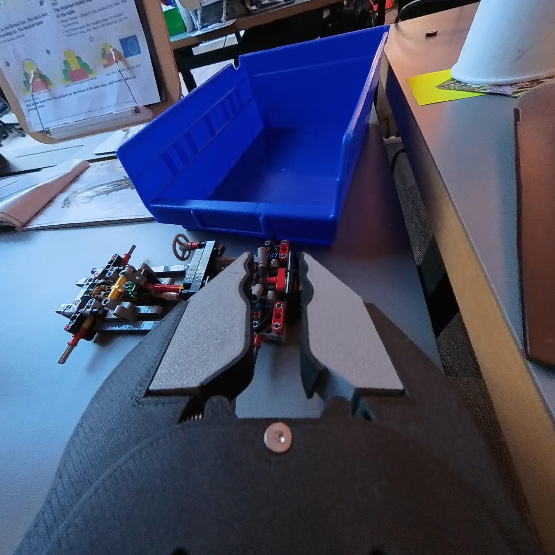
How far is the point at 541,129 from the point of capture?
5.60 inches

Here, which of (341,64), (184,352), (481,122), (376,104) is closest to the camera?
(184,352)

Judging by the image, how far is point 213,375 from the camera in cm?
6.6

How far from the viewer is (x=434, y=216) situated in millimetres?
166

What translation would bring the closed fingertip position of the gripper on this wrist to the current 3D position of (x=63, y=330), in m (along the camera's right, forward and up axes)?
(-0.217, 0.083, -0.068)

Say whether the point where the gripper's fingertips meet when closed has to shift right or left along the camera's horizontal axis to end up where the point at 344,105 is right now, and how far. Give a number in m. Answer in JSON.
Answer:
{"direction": "right", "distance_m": 0.102}

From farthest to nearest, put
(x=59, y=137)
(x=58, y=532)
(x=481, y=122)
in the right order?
(x=59, y=137) → (x=481, y=122) → (x=58, y=532)

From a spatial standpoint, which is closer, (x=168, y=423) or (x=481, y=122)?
(x=168, y=423)

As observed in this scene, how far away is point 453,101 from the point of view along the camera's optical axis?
207 mm

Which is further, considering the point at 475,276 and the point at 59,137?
the point at 59,137

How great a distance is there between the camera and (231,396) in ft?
0.237

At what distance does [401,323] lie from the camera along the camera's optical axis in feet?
0.564

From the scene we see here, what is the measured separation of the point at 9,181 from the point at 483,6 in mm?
854

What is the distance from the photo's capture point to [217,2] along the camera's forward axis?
119.7 cm

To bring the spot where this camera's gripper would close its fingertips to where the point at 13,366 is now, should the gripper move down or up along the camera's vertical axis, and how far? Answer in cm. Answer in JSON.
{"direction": "down", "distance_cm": 9.8}

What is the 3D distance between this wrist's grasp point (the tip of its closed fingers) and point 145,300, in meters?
0.144

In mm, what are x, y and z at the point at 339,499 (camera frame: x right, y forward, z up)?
(11, 41, -40)

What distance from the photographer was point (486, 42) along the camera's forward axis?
19.7 cm

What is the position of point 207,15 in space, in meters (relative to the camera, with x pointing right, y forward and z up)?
(-0.373, 1.245, 1.403)

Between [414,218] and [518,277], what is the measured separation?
3.996 ft

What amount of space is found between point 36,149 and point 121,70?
20.46 inches

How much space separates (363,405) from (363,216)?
21.9 cm

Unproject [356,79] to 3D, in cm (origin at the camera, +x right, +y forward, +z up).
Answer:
(11.0, 32.4, 27.6)

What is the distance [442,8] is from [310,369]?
0.651 meters

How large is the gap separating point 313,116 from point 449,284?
33.0 centimetres

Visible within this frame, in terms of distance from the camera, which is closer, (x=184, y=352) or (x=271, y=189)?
(x=184, y=352)

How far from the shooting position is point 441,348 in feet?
2.620
